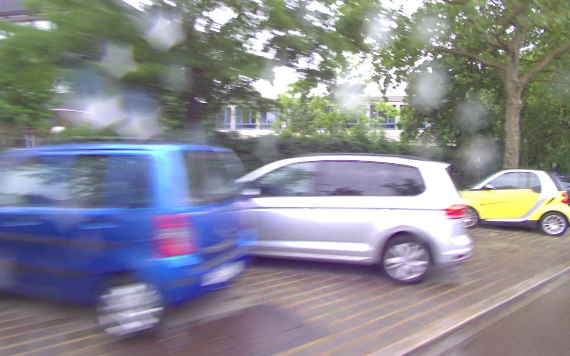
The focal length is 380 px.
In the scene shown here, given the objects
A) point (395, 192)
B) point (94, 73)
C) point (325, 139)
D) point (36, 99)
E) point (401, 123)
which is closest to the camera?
point (395, 192)

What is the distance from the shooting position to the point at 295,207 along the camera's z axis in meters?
5.18

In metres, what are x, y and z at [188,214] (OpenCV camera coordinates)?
(-0.81, 0.29, 3.26)

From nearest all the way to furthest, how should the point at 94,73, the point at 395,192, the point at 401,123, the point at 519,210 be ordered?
the point at 395,192
the point at 94,73
the point at 519,210
the point at 401,123

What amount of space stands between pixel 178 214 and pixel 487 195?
8.32m

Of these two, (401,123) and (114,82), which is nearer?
(114,82)

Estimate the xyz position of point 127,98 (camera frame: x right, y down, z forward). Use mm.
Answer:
(-3645, -1783, 9001)

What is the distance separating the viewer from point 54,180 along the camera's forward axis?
3.58m

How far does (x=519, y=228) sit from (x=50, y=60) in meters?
10.9

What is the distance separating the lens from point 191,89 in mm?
9285

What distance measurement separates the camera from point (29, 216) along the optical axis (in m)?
3.56

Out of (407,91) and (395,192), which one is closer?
(395,192)

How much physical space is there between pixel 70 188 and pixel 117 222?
0.67 m

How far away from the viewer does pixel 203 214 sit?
342 centimetres

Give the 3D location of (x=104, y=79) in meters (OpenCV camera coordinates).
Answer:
(-3.65, -1.92, 7.87)

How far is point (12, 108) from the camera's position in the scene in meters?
16.0

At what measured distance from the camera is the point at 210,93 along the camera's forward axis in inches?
369

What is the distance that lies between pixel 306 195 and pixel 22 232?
3089 millimetres

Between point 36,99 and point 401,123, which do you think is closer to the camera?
point 36,99

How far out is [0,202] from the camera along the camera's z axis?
3.91 metres

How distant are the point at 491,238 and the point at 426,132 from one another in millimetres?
11645

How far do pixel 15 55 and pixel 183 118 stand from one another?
13.4ft

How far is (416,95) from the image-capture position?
19.2 m
